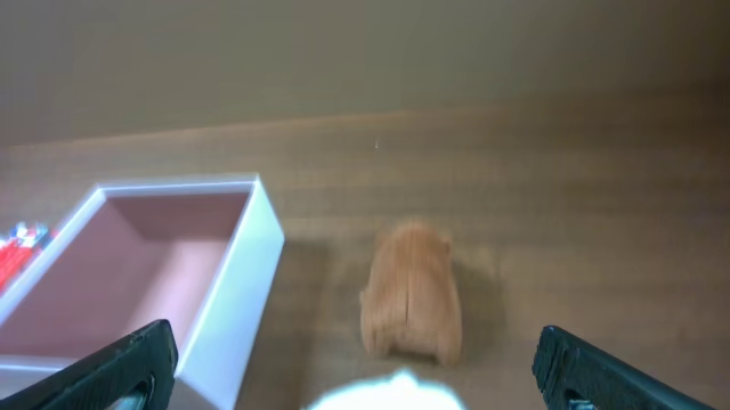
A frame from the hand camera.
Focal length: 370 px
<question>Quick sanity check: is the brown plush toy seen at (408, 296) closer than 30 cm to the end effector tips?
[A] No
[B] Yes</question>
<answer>[B]</answer>
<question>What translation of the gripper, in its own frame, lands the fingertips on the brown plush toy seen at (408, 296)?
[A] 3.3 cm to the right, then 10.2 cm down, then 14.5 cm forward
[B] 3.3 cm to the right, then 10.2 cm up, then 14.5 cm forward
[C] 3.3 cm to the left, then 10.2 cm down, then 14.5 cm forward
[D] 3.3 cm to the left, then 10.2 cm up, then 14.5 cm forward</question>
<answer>[A]</answer>
